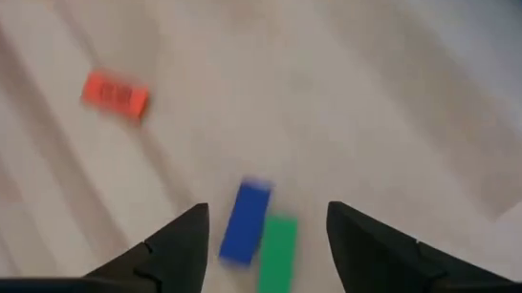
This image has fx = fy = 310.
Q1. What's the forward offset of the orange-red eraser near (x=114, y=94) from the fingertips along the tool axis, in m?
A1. 0.112 m

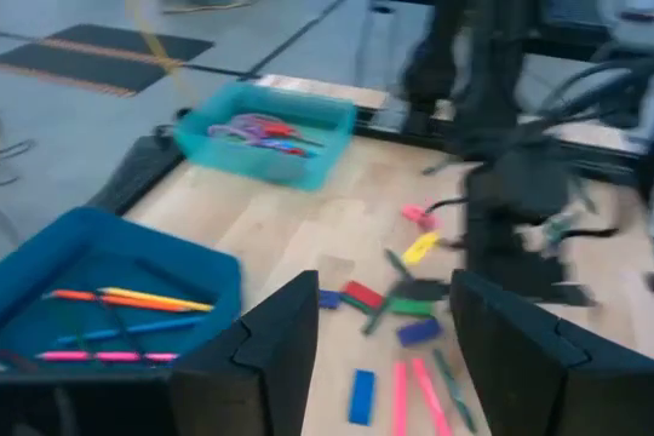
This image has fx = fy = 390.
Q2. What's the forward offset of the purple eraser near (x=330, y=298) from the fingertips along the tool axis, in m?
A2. 0.308 m

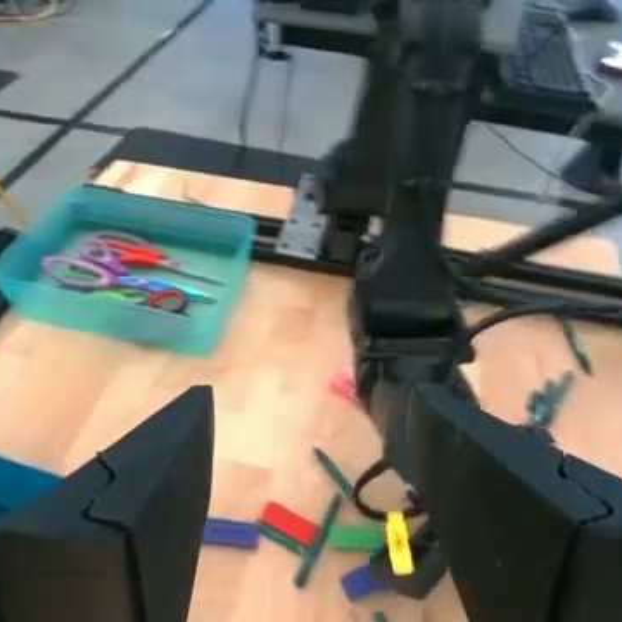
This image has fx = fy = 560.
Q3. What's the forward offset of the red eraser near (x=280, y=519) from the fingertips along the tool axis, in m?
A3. 0.291 m

